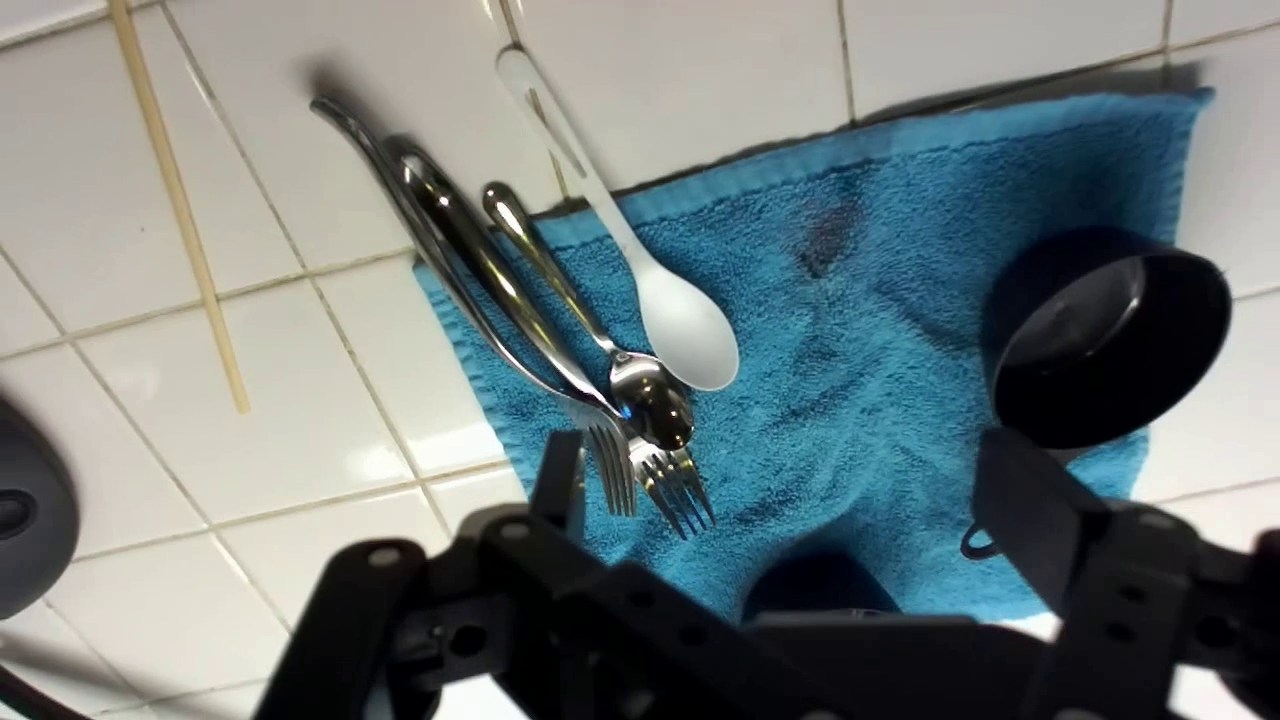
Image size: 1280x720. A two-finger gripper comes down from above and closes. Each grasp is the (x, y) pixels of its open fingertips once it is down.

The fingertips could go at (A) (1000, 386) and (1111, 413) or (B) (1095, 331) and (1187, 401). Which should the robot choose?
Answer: B

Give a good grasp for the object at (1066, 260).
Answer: [[1129, 287], [1207, 222]]

